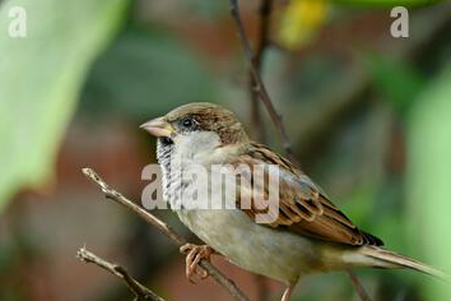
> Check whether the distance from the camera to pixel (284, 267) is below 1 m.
Yes.
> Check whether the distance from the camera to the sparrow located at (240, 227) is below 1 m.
Yes.
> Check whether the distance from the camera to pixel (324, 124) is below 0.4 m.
No.
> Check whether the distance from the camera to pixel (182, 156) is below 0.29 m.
No.
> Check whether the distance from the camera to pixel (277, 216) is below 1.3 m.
Yes.
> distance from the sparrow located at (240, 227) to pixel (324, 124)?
31.7 cm.
